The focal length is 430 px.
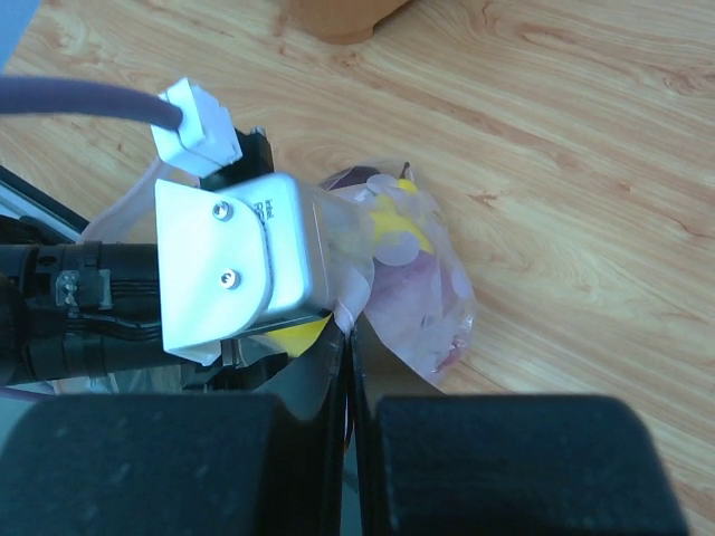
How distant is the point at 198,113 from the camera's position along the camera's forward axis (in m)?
0.107

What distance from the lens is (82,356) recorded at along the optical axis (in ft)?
0.542

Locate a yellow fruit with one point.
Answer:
[393, 218]

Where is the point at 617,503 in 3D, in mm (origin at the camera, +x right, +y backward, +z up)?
(18, -29, -16)

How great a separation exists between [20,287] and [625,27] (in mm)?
469

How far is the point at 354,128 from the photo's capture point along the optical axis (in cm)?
41.5

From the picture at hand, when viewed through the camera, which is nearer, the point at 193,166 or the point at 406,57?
the point at 193,166

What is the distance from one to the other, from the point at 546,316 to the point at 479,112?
7.47 inches

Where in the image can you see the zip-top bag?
(436, 302)

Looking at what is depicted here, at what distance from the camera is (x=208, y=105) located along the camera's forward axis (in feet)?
0.368

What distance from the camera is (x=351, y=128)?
41.6 cm

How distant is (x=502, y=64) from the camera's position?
0.391 m

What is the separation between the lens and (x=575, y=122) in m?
0.369

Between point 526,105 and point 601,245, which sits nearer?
point 601,245

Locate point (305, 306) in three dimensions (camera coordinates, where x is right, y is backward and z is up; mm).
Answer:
(-13, -119, -11)

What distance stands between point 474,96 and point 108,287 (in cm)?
34.6

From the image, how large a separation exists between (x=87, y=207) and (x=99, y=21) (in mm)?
229

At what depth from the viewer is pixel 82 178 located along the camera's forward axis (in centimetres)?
48.2
